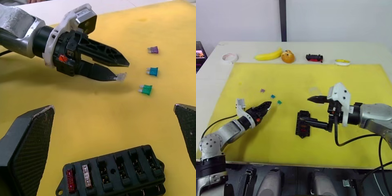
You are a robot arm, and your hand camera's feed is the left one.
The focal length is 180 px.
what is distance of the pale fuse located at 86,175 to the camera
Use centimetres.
16.0 centimetres
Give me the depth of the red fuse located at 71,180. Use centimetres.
15.8 centimetres
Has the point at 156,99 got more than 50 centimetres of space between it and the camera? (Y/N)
N
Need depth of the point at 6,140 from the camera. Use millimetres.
64 millimetres
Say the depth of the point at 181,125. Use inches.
3.9 inches
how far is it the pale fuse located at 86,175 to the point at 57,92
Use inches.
5.7 inches
